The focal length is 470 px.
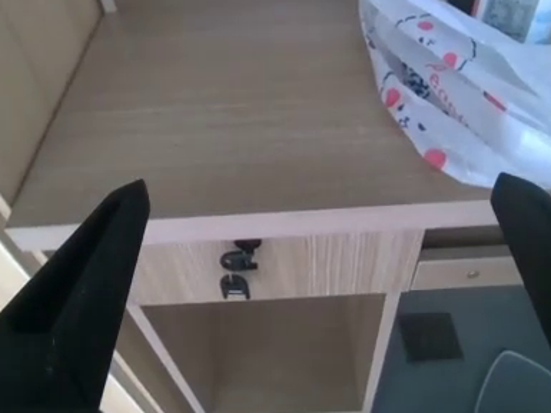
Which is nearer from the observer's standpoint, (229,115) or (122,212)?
(122,212)

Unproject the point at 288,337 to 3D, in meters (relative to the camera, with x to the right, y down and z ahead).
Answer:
(0.026, 0.239, 0.847)

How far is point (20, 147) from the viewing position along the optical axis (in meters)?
0.366

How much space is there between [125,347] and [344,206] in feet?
1.103

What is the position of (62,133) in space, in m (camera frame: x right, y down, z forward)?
(-0.176, -0.060, 0.392)

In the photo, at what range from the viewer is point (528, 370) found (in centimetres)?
89.9

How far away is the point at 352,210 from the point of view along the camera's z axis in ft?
1.073

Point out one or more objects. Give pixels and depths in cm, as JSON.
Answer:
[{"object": "bag", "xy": [534, 83], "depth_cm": 24.9}]

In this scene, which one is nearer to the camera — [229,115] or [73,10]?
[229,115]

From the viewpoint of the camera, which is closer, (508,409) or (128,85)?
(128,85)

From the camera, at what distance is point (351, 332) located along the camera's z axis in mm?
788

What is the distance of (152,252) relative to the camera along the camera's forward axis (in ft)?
1.217

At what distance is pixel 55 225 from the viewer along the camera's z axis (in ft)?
1.091

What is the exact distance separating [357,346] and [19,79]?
0.596 meters

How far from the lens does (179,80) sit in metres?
0.430

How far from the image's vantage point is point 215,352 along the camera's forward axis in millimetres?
816

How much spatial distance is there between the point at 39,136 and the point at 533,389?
3.060 feet

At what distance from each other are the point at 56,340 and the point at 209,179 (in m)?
0.275
